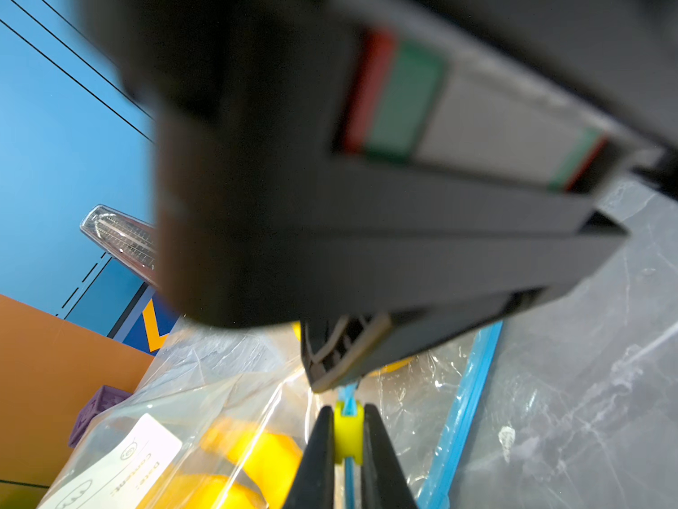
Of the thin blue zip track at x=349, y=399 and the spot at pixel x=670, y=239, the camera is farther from the spot at pixel x=670, y=239.
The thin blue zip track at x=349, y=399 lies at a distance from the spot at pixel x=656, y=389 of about 0.134m.
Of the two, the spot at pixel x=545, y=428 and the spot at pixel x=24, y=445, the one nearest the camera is the spot at pixel x=545, y=428.
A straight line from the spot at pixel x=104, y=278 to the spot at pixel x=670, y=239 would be 0.697m long.
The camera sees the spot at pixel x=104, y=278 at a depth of 0.540m.
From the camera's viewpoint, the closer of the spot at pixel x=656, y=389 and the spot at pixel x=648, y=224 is the spot at pixel x=656, y=389.
